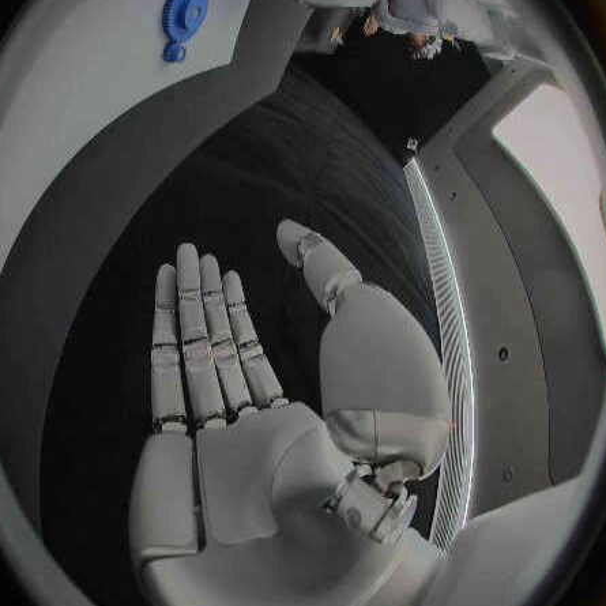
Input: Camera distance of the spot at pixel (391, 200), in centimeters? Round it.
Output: 173 cm
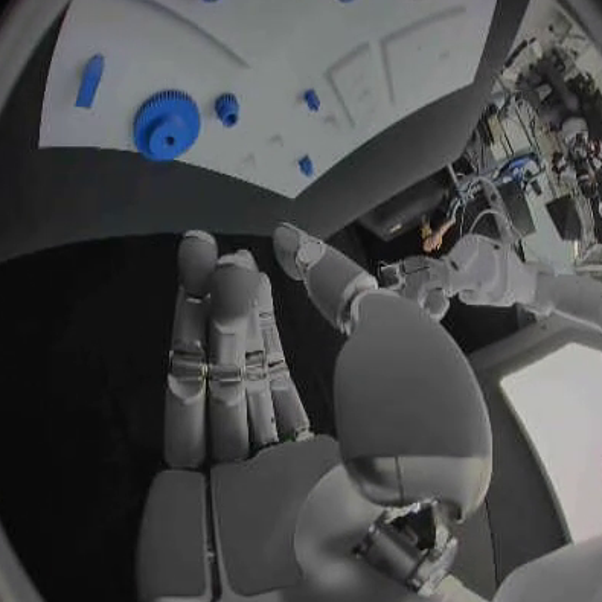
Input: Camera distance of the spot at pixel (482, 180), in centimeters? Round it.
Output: 88 cm
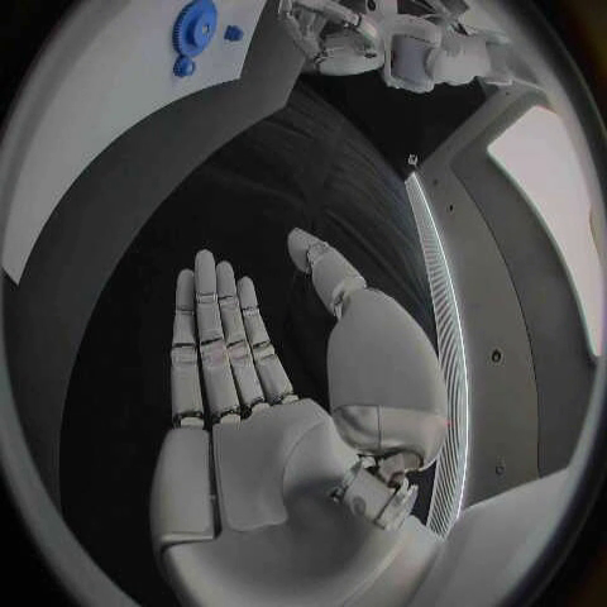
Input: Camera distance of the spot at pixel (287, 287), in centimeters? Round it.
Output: 68 cm
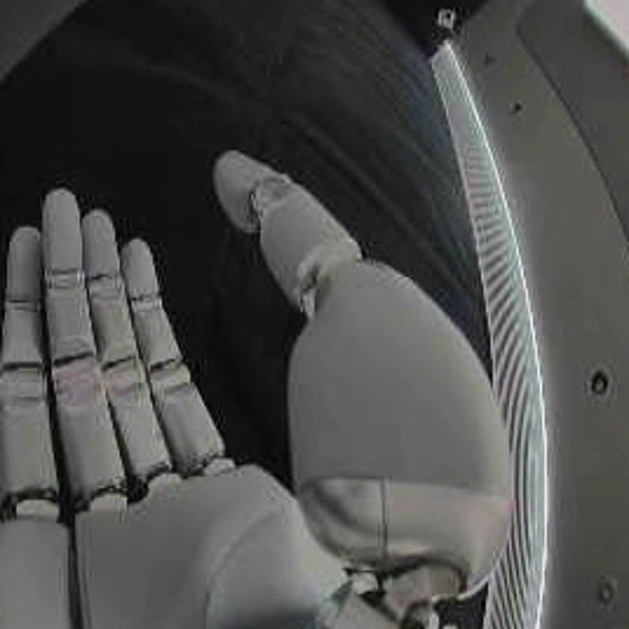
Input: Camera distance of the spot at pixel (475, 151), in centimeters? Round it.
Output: 241 cm
